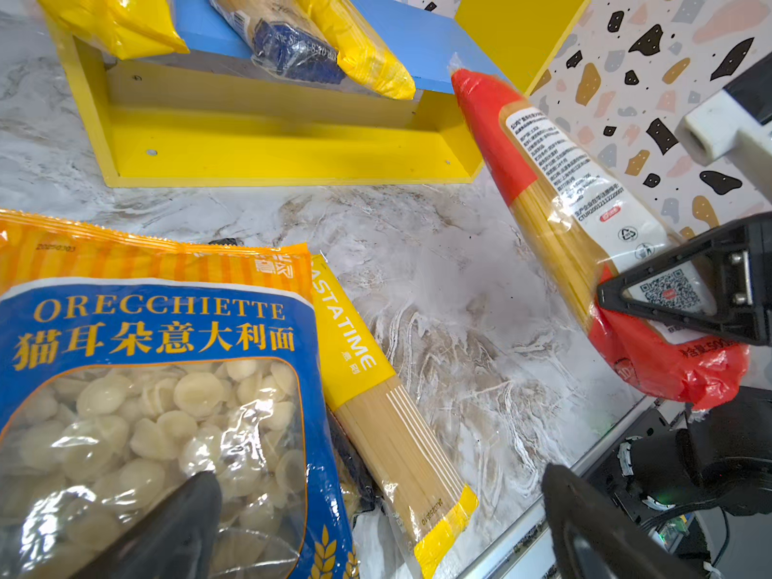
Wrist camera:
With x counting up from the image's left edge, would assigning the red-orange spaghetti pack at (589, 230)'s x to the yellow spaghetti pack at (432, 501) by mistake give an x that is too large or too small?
too large
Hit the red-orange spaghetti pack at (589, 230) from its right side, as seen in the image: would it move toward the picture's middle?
yes
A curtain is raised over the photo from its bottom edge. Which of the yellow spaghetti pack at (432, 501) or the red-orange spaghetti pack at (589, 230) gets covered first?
the yellow spaghetti pack
